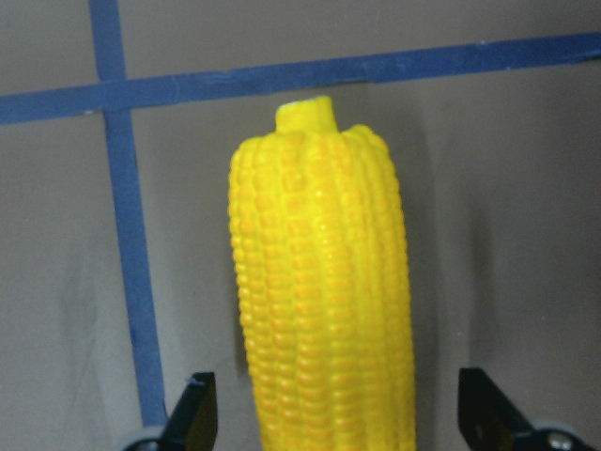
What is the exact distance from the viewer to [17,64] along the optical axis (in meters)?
0.15

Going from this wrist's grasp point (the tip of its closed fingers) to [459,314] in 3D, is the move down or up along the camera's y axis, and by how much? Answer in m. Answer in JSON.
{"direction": "up", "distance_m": 0.026}

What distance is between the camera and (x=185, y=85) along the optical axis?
151 millimetres

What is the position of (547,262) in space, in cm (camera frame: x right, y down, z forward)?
(8.8, 1.3, 15.6)

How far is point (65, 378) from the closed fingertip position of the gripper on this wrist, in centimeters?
10.0

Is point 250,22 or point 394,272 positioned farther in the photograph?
point 250,22

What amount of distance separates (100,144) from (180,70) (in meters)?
0.04

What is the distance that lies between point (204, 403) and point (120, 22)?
0.423 feet

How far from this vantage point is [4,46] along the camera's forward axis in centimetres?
15.0

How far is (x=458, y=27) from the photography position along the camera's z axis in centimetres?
14.7

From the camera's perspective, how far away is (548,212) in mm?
154

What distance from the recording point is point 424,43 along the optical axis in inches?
5.82

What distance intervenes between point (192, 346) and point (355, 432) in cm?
7.2

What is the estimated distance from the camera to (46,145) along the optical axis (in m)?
0.15

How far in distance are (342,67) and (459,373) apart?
0.11 metres

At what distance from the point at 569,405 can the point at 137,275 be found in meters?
0.17

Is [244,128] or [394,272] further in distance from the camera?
[244,128]

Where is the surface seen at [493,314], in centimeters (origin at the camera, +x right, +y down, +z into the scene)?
(6.9, 3.2, 15.8)

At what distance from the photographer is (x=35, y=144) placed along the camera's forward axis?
15.4 centimetres

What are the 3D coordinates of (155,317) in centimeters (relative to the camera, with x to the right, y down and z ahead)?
(-5.3, 3.3, 15.9)

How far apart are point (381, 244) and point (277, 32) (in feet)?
0.28

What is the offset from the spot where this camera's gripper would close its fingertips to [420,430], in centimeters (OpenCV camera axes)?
(3.2, 1.8, 0.2)

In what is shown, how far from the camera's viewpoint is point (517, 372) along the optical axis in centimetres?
16.0

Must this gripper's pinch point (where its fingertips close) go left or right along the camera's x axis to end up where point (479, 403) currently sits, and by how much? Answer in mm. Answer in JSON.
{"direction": "right", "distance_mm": 41}

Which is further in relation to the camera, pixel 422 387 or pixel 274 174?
pixel 422 387
